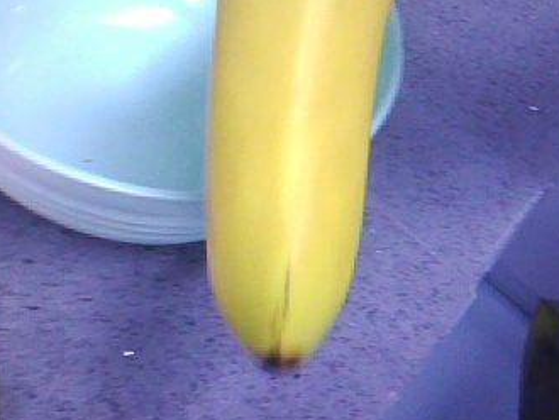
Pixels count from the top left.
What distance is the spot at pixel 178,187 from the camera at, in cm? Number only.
37.3
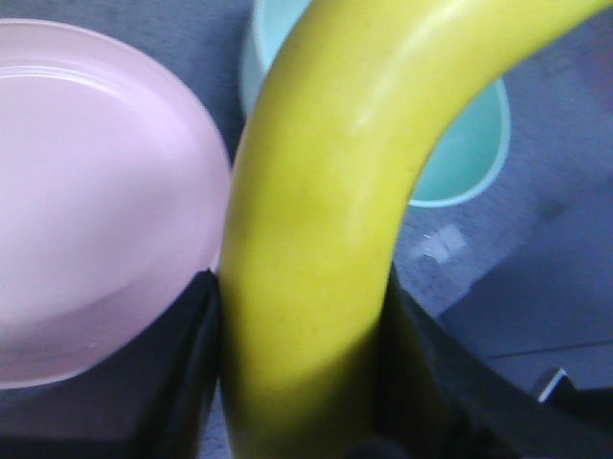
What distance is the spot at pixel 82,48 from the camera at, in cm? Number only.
27.9
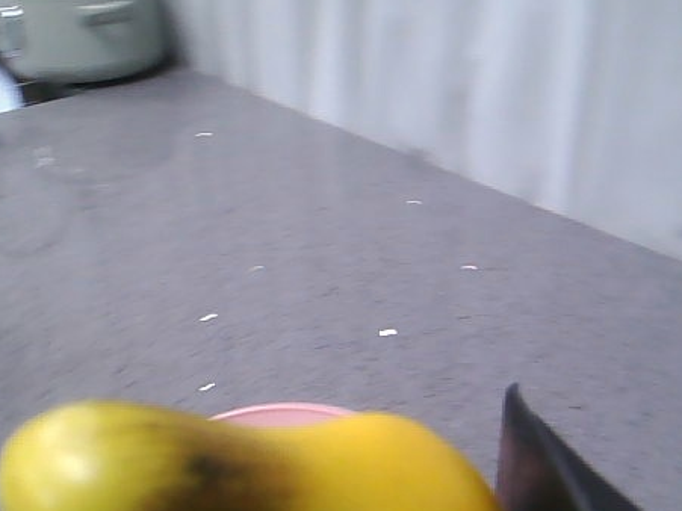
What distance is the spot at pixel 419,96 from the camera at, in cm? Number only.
82.1
